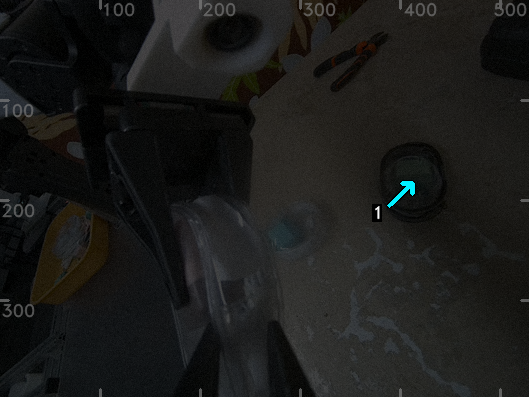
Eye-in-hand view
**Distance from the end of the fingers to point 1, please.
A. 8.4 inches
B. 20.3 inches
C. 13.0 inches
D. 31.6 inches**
C.

